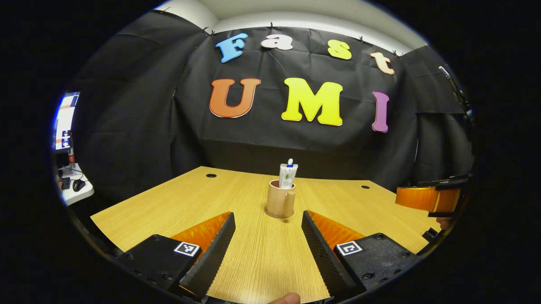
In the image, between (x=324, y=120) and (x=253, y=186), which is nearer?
(x=253, y=186)

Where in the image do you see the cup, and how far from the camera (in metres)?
(280,199), 0.366 metres

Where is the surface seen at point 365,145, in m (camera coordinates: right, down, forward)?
(0.568, -0.050, 0.713)

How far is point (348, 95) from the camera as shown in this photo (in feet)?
2.299

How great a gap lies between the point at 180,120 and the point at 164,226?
0.680m

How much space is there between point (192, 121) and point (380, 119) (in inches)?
44.29

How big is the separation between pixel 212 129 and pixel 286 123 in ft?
1.345

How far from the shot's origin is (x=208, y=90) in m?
0.715

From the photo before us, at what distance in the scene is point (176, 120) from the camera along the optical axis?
68.0 centimetres

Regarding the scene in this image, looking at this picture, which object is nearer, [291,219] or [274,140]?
[291,219]

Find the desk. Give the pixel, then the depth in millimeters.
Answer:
(174, 201), 339 millimeters

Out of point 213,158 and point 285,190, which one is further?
point 213,158

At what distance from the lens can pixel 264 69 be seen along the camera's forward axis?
72.9 cm

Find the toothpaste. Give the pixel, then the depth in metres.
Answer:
[287, 175], 0.366 metres

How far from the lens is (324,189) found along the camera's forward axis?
62.9 centimetres

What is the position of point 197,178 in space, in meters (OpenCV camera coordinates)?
(-0.322, 0.133, 0.559)

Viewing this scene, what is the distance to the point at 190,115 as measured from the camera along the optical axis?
2.254 ft

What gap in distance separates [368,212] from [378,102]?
757 millimetres

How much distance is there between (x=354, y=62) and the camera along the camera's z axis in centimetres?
67.6

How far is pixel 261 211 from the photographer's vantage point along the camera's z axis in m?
0.376
